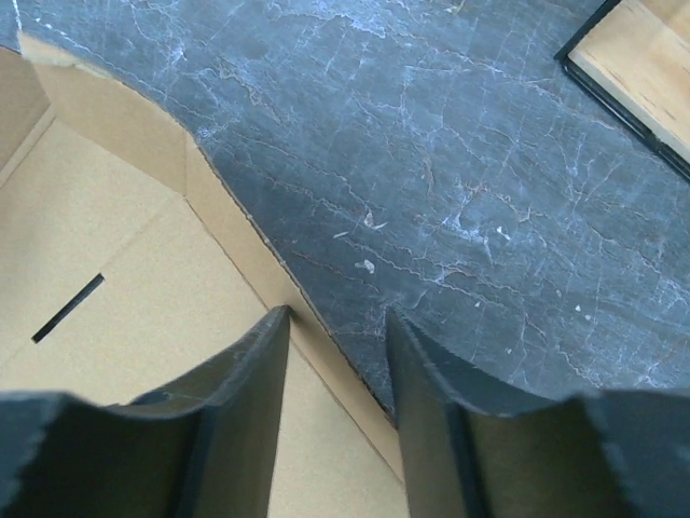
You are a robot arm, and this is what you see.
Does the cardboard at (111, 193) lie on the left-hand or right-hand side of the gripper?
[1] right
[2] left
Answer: [2]
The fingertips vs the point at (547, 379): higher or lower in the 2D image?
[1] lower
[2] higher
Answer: [2]
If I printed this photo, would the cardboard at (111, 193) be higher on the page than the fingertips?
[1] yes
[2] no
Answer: [1]
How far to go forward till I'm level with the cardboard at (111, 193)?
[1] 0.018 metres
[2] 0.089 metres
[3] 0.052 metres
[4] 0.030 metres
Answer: [2]
